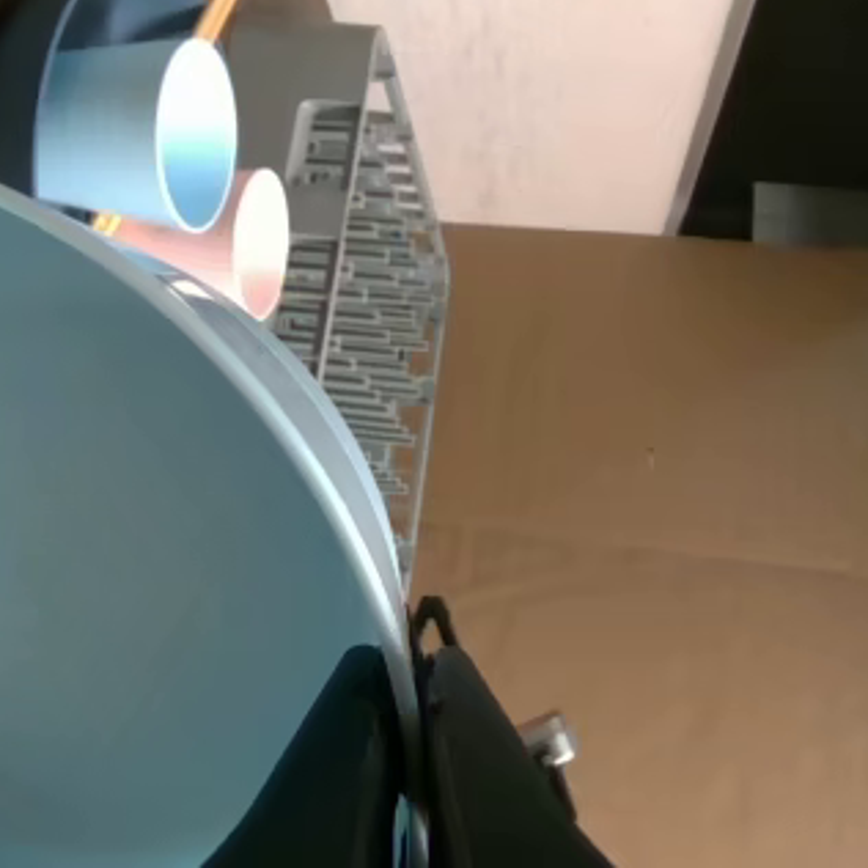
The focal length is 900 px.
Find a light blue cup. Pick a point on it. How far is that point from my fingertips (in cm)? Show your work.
Where the fingertips would meet: at (388, 690), depth ≈ 9.5 cm
Light blue cup: at (135, 113), depth ≈ 33.0 cm
Ahead = object depth − fingertip depth = 33.0 − 9.5 = 23.5 cm
Right of the fingertips ≈ -9.6 cm
Down from the fingertips ≈ -13.0 cm
Distance = √(ahead² + right² + down²) = √(23.5² + (-9.6)² + (-13.0)²) = 28.5 cm
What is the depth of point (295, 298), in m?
0.558
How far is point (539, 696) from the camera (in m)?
1.046
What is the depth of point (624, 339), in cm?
114.1
